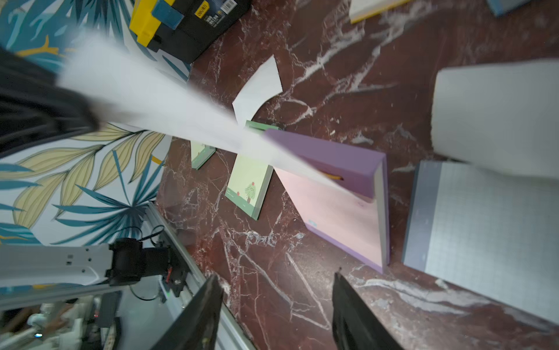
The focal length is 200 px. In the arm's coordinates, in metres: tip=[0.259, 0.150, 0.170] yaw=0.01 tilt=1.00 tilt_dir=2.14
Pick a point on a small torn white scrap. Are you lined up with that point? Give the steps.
Small torn white scrap: at (263, 86)
Where the gripper would land, going straight down: (366, 264)
Error right in the picture ≈ -0.147 m
Error up in the picture ≈ 0.283 m
Picture right, in the arm's axes = (cos(yaw), sin(yaw)) = (cos(0.01), sin(0.01)) = (1.000, 0.010)
Picture up, in the arm's axes = (-sin(yaw), cos(yaw)) = (-0.010, 1.000)
Move = error right × picture right + error up × picture up = -0.147 × (1.000, 0.010) + 0.283 × (-0.010, 1.000) = (-0.150, 0.282) m
New position = tip + move = (0.259, 0.150) + (-0.150, 0.282) = (0.109, 0.432) m
Distance to move = √((-0.150)² + 0.282²) = 0.319 m
Lined up (within 0.02 m)? 0.319 ≥ 0.02, so no
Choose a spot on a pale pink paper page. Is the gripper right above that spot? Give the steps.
Pale pink paper page: at (332, 210)
Where the gripper would land, going straight down: (366, 264)
Error right in the picture ≈ -0.001 m
Error up in the picture ≈ 0.042 m
Picture right, in the arm's axes = (cos(yaw), sin(yaw)) = (cos(0.01), sin(0.01)) = (1.000, 0.010)
Picture up, in the arm's axes = (-sin(yaw), cos(yaw)) = (-0.010, 1.000)
Move = error right × picture right + error up × picture up = -0.001 × (1.000, 0.010) + 0.042 × (-0.010, 1.000) = (-0.001, 0.042) m
New position = tip + move = (0.259, 0.150) + (-0.001, 0.042) = (0.258, 0.192) m
Distance to move = √((-0.001)² + 0.042²) = 0.042 m
Lined up (within 0.02 m)? 0.042 ≥ 0.02, so no
